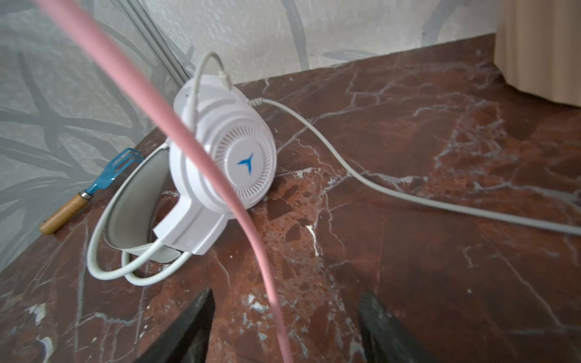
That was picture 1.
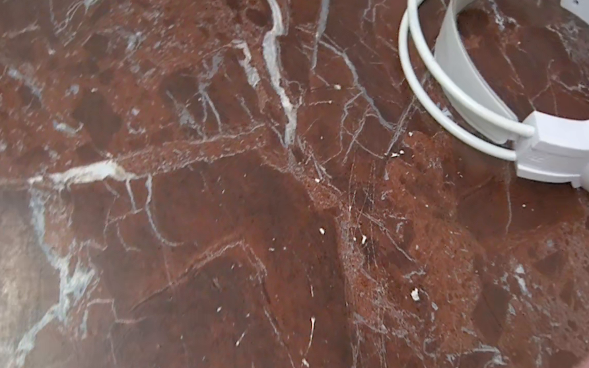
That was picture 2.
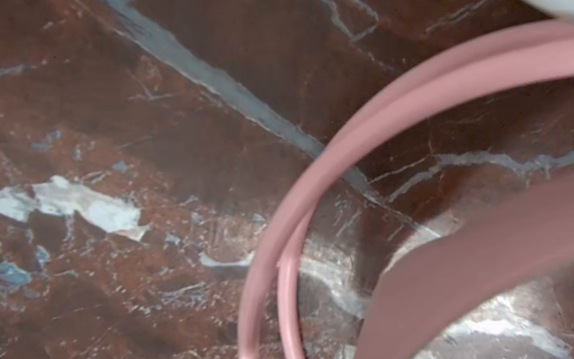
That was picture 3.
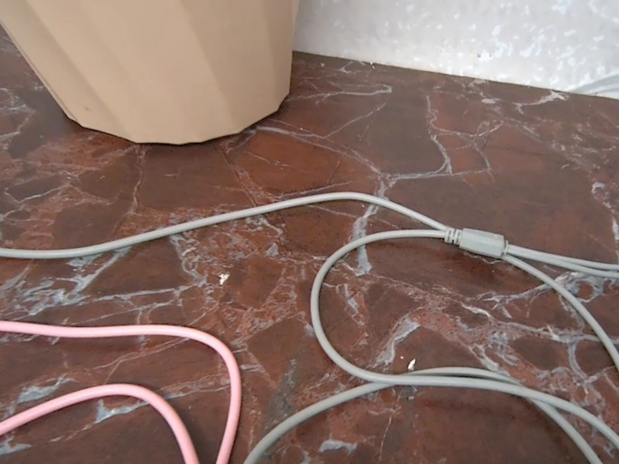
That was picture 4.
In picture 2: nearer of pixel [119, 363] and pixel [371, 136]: Pixel [119, 363].
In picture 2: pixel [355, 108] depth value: 30 centimeters.
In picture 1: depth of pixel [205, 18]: 44 centimeters.
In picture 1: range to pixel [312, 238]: 17 centimeters.
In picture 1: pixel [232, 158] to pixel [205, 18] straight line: 44 centimeters.
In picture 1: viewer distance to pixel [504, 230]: 12 centimeters.
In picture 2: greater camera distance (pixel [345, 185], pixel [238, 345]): Pixel [345, 185].
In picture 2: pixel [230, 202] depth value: 26 centimeters.
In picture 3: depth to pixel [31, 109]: 14 centimeters.
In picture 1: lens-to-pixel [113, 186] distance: 39 centimeters.
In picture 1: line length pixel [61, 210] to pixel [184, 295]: 36 centimeters.
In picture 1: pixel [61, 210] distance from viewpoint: 36 centimeters.
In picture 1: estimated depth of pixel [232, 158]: 16 centimeters.
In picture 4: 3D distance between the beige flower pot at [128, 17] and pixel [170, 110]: 5 centimeters.
